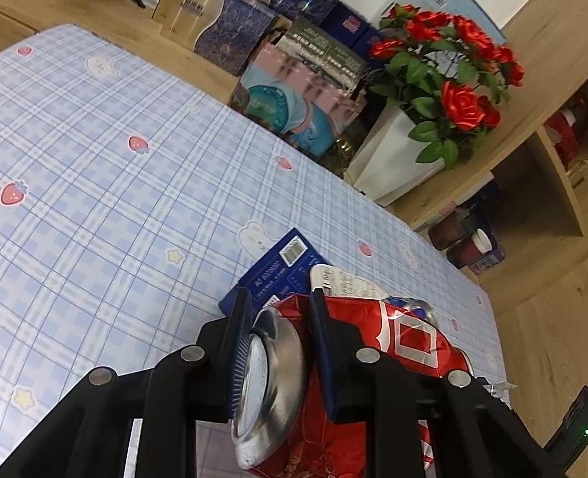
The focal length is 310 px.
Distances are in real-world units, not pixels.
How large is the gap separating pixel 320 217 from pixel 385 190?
21.6cm

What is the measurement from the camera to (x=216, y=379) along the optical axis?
0.237 feet

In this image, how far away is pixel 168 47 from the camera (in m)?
0.51

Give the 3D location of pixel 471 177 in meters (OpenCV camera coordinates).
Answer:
(0.339, -0.111, 0.506)

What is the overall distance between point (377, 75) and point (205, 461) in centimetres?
63.6

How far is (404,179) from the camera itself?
1.852ft

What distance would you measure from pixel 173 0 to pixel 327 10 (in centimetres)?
33.9

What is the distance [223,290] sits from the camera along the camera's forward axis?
0.949 ft

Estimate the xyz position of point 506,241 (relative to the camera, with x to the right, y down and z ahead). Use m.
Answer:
(0.664, 0.020, 0.791)

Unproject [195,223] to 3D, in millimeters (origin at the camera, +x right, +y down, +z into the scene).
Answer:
(-103, -15, 310)

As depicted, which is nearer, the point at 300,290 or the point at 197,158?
the point at 300,290

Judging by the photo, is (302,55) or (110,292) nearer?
(110,292)

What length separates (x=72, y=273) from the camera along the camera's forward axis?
203mm

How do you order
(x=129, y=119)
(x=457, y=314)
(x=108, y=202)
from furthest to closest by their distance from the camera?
(x=457, y=314)
(x=129, y=119)
(x=108, y=202)

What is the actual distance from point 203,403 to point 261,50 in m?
0.49

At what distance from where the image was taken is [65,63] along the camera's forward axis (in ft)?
0.96

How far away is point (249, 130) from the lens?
0.46 m

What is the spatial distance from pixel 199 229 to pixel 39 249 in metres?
0.17

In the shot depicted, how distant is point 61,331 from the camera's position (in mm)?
176

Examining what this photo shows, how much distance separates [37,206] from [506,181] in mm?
1159

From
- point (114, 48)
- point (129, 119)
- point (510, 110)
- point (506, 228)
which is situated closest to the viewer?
point (129, 119)

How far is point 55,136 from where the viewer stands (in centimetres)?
24.4

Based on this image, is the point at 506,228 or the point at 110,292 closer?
the point at 110,292
